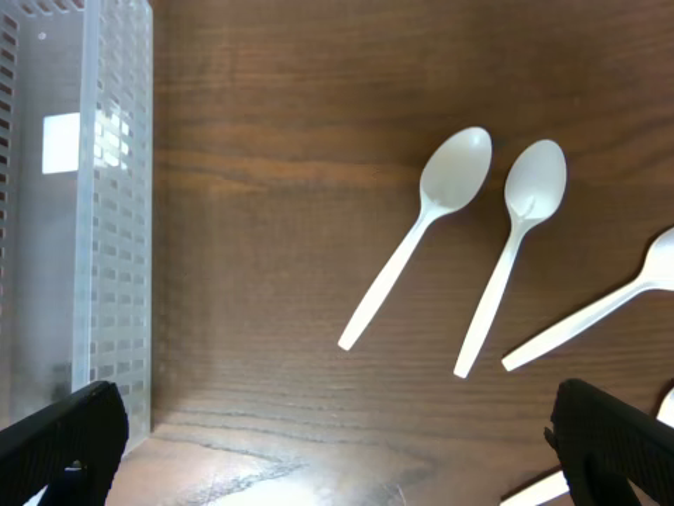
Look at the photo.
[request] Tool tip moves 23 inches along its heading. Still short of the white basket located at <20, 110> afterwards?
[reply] no
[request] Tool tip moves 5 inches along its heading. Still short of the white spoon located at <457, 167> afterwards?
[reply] yes
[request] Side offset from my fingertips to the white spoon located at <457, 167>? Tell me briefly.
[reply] 3.2 inches to the right to line up with the white spoon located at <457, 167>.
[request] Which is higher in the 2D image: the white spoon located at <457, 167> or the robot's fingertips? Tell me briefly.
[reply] In the 2D image, the white spoon located at <457, 167> appears higher than the robot's fingertips.
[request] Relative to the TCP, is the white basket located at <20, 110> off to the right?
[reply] no
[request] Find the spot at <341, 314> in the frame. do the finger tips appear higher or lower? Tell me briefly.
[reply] The finger tips are lower in the frame.
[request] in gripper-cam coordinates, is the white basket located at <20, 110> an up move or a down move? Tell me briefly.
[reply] Up.
